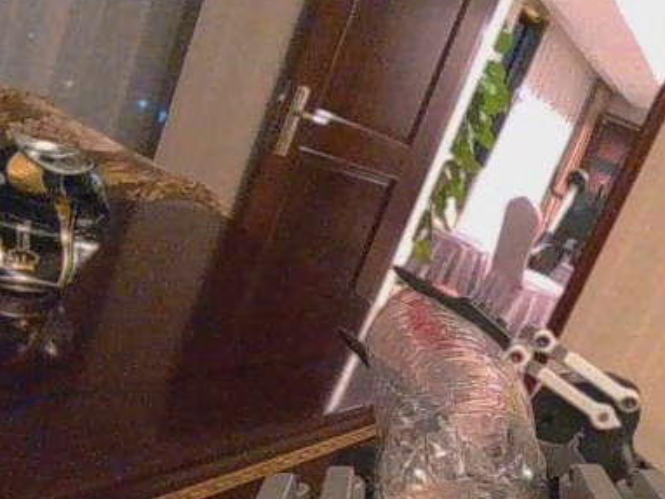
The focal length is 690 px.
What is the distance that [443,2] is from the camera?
2614 millimetres

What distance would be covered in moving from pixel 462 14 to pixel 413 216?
85.9 centimetres

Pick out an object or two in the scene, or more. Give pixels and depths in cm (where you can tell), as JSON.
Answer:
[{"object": "bottle", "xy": [450, 402]}, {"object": "can", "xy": [26, 218], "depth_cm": 51.5}, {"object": "table", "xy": [174, 383], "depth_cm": 48.1}]

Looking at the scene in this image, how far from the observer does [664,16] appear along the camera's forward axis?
257.7cm

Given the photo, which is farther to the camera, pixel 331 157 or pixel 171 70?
pixel 171 70

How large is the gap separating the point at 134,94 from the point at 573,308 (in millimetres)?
2049

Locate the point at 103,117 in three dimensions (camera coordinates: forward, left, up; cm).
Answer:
(305.9, 94.6, 54.7)

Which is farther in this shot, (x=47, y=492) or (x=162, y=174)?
(x=162, y=174)

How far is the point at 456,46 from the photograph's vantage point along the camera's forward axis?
274.3 cm

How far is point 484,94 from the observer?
345.0cm

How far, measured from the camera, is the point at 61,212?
20.55 inches

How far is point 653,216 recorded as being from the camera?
2.376 metres

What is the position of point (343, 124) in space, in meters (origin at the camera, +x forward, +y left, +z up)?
(2.519, -0.046, 0.446)

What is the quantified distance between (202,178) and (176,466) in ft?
7.413

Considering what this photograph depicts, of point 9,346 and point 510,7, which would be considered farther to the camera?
point 510,7

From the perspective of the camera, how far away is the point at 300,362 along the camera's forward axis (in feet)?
1.958

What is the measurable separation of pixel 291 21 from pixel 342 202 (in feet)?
2.206

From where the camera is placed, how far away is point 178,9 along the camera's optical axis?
3129mm
